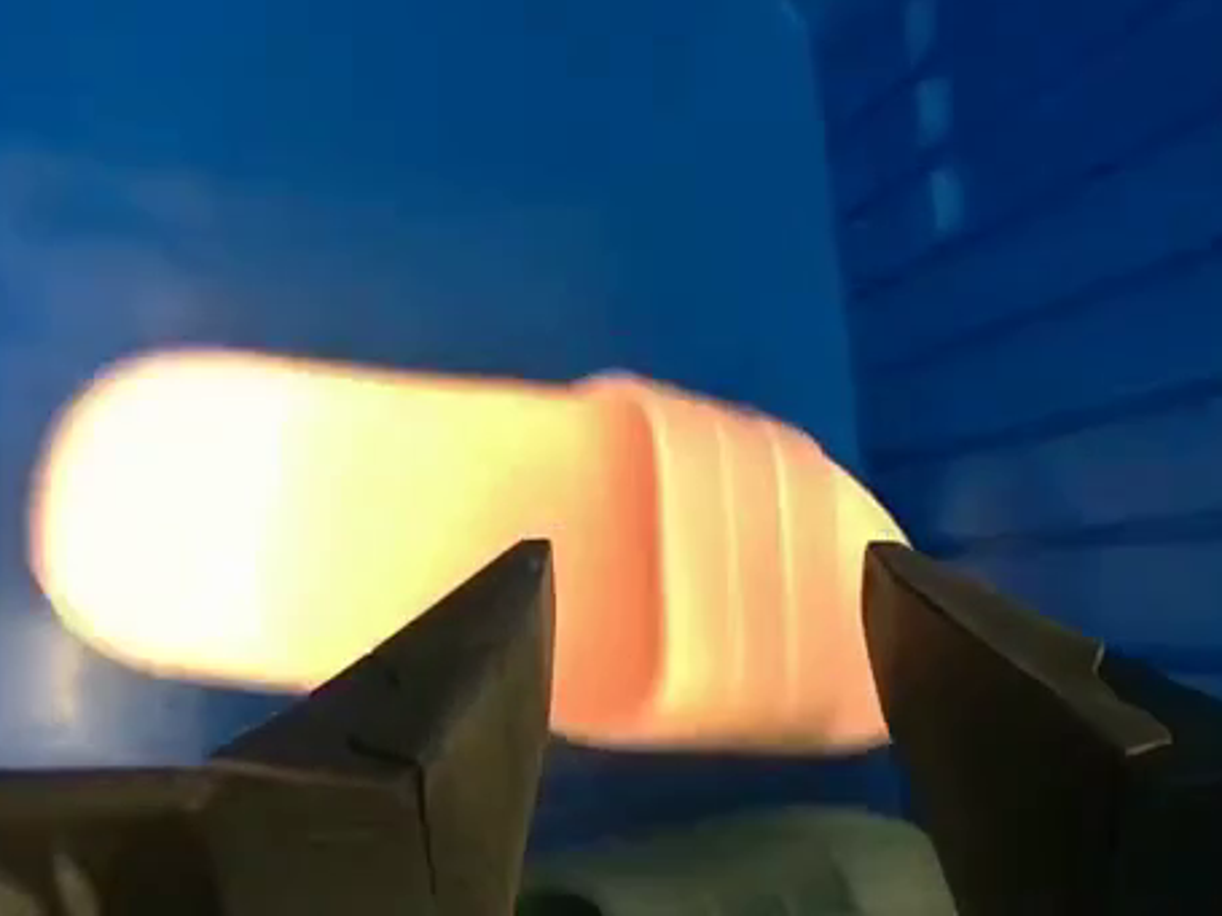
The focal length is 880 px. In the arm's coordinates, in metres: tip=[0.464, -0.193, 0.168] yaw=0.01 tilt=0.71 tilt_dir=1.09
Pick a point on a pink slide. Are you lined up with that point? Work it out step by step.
Pink slide: pixel (439, 527)
Spot straight below the gripper: (483, 615)
Error right in the picture: about -0.017 m
Error up in the picture: about 0.021 m
Picture right, in the arm's axes = (cos(yaw), sin(yaw)) = (cos(0.01), sin(0.01)) = (1.000, 0.010)
Picture up, in the arm's axes = (-sin(yaw), cos(yaw)) = (-0.010, 1.000)
Move = error right * picture right + error up * picture up = -0.017 * (1.000, 0.010) + 0.021 * (-0.010, 1.000) = (-0.017, 0.021) m
Target = tip + move = (0.464, -0.193) + (-0.017, 0.021) = (0.447, -0.172) m
Distance to move = sqrt((-0.017)^2 + 0.021^2) = 0.027 m
Lined up (within 0.02 m)? 0.027 >= 0.02, so no
